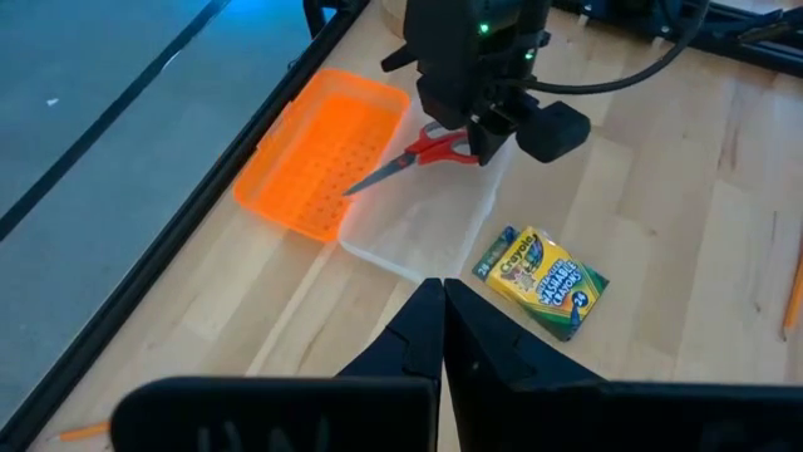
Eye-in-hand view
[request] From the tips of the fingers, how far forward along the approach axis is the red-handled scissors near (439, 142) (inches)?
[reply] roughly 14.4 in
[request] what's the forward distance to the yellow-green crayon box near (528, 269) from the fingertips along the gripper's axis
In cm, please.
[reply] roughly 27.4 cm
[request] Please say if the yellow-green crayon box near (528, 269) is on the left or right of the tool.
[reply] right
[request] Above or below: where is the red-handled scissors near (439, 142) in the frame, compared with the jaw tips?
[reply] above
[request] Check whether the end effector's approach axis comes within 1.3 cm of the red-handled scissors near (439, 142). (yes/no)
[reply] no
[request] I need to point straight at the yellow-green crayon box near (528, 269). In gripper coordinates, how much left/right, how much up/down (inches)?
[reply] 4.5 in to the right, 4.8 in down
